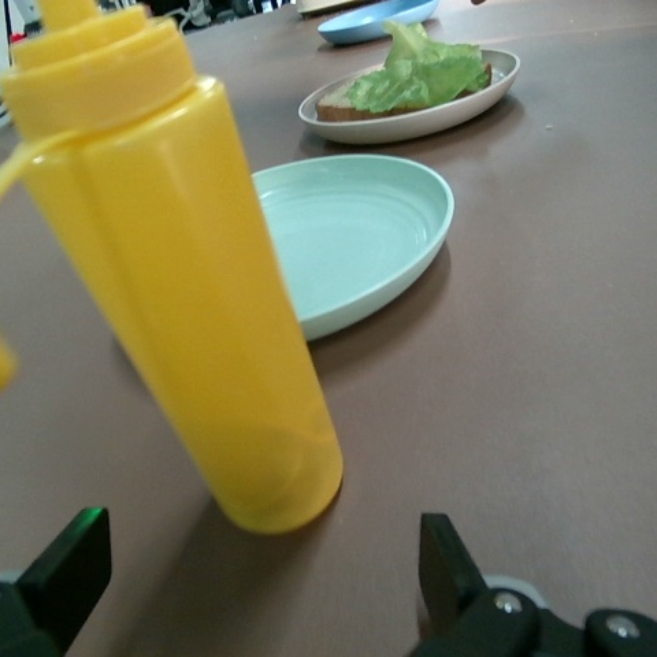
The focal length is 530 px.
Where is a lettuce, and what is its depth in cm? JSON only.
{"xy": [424, 74], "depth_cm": 43.3}
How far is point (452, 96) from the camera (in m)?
0.421
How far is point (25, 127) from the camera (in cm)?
9.3
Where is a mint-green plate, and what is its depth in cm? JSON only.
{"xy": [357, 222], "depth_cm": 32.8}
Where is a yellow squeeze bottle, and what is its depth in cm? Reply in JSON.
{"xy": [147, 197], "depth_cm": 9.6}
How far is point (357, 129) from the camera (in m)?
0.424
